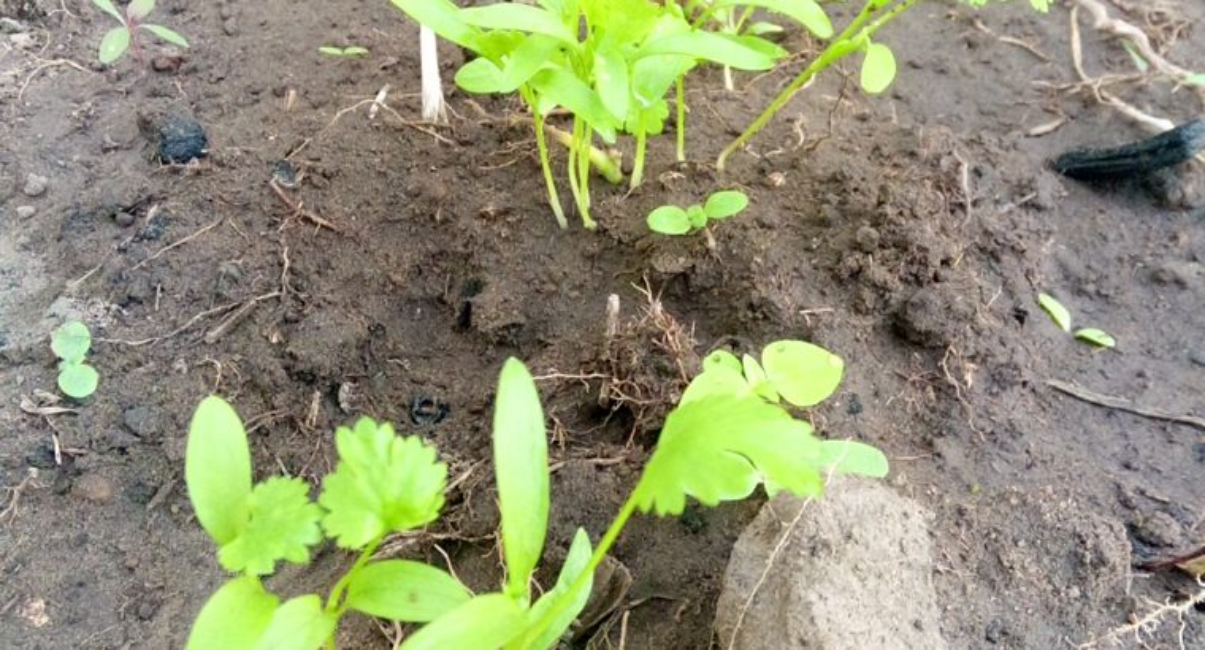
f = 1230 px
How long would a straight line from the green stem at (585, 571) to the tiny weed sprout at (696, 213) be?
Roughly 7.2 centimeters
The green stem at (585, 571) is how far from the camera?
Roughly 11.7 centimeters
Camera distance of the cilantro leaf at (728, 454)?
Roughly 11.8 centimeters
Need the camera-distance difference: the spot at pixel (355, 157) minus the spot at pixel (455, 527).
Roughly 4.0 centimeters
